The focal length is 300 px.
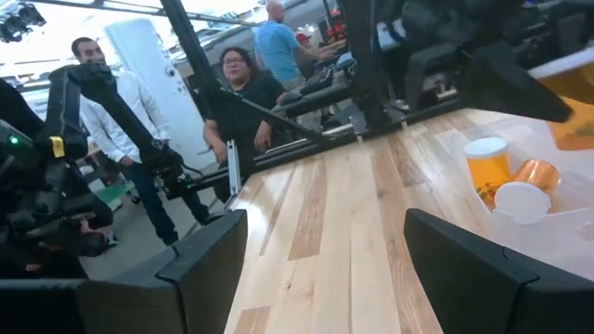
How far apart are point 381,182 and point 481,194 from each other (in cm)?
16.3

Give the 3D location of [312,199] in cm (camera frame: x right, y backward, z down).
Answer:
(2.4, -54.9, 5.7)

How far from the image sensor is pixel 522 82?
0.758ft

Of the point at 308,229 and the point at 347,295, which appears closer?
the point at 347,295

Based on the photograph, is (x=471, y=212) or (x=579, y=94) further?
(x=471, y=212)

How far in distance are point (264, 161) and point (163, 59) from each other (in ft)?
10.779

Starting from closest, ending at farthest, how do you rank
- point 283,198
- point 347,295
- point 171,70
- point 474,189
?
point 347,295 → point 474,189 → point 283,198 → point 171,70

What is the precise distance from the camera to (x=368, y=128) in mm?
716

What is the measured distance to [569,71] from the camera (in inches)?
8.77

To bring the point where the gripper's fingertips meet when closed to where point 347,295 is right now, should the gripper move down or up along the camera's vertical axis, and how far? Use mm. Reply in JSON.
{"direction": "down", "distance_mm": 116}

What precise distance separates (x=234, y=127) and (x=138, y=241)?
2656mm

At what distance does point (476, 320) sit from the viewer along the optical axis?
7.0 cm

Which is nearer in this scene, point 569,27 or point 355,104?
point 569,27

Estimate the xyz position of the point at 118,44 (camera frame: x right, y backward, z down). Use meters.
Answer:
(-1.989, -3.295, -1.374)

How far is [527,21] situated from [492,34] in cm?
2.6

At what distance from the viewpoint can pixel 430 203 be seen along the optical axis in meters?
0.407

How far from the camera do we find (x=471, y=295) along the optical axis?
0.072 m

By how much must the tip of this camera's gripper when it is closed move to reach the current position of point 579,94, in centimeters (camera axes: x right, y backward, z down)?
(19.7, -11.2, -7.4)

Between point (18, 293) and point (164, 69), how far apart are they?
3.948 metres

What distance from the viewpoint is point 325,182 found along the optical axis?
59.5 cm

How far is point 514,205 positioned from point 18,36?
4721 millimetres

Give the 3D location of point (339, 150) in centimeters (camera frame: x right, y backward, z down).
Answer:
(9.6, -72.4, -4.3)

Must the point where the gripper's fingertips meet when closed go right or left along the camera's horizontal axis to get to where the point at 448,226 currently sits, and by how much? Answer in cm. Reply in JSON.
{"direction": "right", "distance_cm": 3.3}

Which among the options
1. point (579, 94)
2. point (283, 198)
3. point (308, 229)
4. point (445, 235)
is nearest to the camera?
point (445, 235)

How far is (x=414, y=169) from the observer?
50.7cm

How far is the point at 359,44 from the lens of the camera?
0.625m

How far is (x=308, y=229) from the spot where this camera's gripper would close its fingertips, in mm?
362
